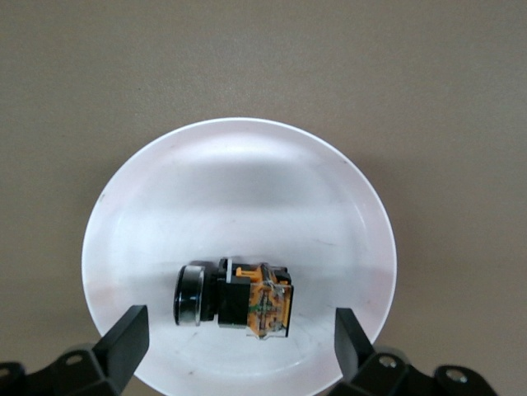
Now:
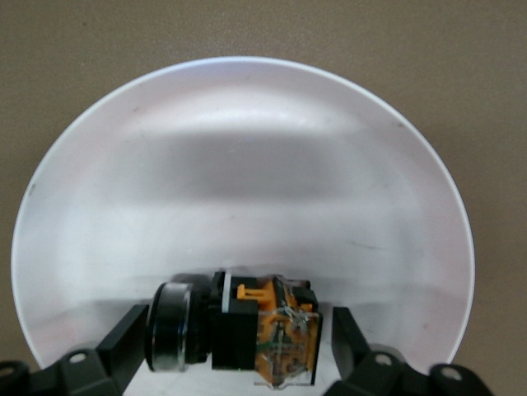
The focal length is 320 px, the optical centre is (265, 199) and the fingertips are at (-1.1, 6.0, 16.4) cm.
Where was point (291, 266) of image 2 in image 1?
[274, 257]
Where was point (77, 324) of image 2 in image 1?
[117, 296]
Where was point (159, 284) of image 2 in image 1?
[180, 266]
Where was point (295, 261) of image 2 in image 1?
[276, 253]
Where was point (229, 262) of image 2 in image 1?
[230, 253]
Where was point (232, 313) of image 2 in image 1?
[233, 283]
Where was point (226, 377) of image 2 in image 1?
[227, 331]
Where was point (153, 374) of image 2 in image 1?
[178, 327]
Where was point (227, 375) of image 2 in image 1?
[228, 330]
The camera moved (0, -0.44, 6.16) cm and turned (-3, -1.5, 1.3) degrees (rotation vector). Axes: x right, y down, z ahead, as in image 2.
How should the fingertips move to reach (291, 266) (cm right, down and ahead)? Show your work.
Same point in image 1: (274, 257)
Lens distortion: small
Corrected for the turn = (274, 257) rotated by (3, 1.5, -1.3) degrees = (283, 240)
Disparity in y = 240 - 266 = -26 px
Pixels from centre = 240 - 199 = 41 px
Depth = (focal length * move down - pixels from centre * move ahead) / disparity = (320 * (-0.44) - 41 * 6.16) / (-26) = (-140.8 - 252.56) / (-26) = -393.36 / (-26) = 15.1 cm
Right of the camera = (x - centre x) * depth / focal length = (291 - 265) * 15.1 / 320 = 1.2 cm
Down from the camera = (y - centre y) * depth / focal length = (266 - 199) * 15.1 / 320 = 3.2 cm
Offset = (right, down, depth) - fingertips = (1.2, 3.2, 15.1) - (-1.1, 6.0, 16.4) = (2.3, -2.8, -1.3) cm
Between the fingers? no
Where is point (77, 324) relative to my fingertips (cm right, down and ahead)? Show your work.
Same point in image 1: (117, 296)
Lens distortion: small
Corrected for the turn = (117, 296) rotated by (3, 1.5, -1.3) degrees = (131, 280)
Disparity in x = 131 - 77 = 54 px
Pixels from centre = 131 - 265 = -134 px
Depth = (focal length * move right - pixels from centre * move ahead) / disparity = (320 * 0 - (-134) * 6.16) / 54 = (0 - (-825.44)) / 54 = 825.44 / 54 = 15.3 cm
Right of the camera: about -9.1 cm
Down from the camera: about 6.1 cm
Offset = (right, down, depth) - fingertips = (-9.1, 6.1, 15.3) - (-1.1, 6.0, 16.4) = (-8.0, 0.1, -1.1) cm
Between the fingers? no
